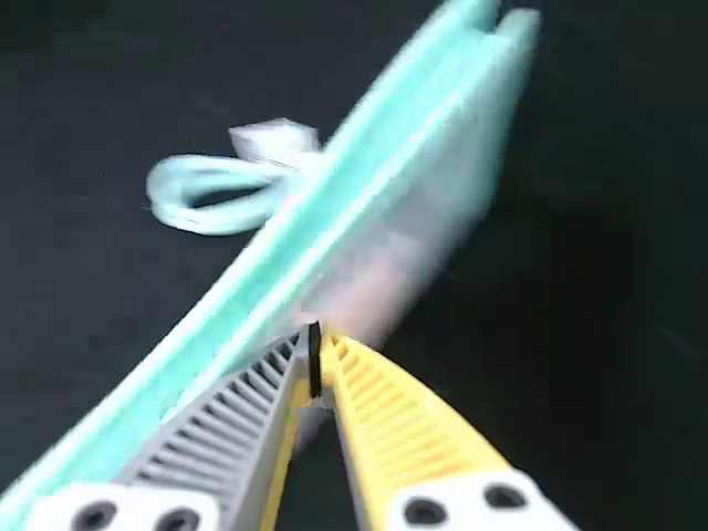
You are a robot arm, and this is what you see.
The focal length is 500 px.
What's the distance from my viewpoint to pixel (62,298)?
0.293 m
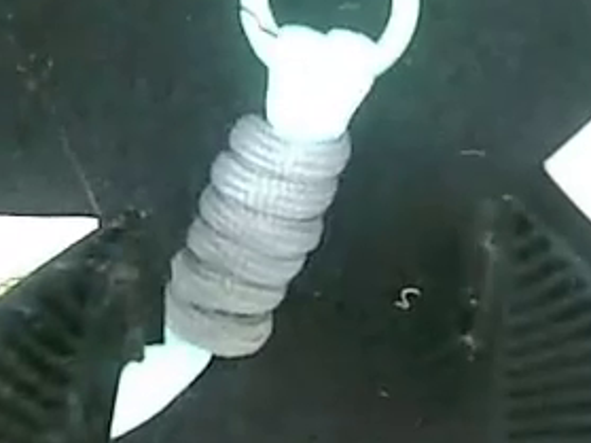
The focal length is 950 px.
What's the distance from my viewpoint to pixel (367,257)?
0.153 m
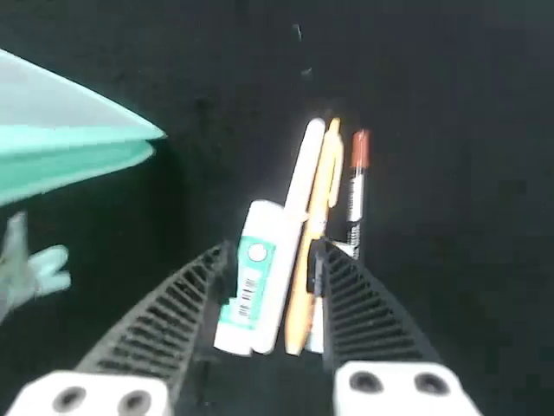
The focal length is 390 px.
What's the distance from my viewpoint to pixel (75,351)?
0.212 m
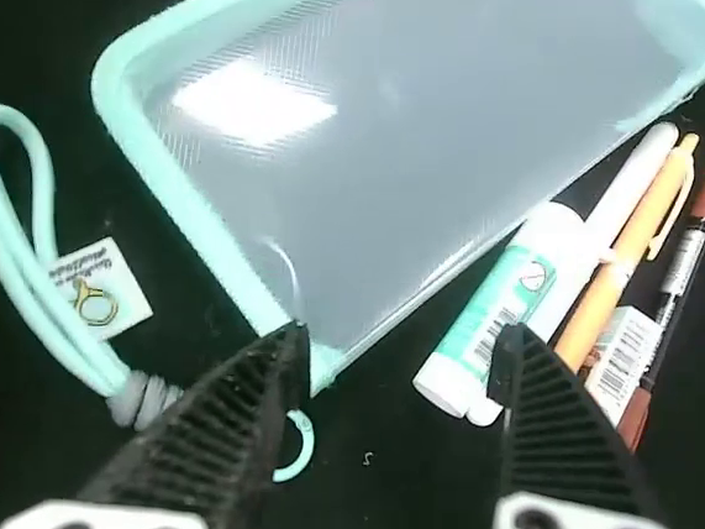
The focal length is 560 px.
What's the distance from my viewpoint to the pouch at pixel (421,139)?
0.202 m
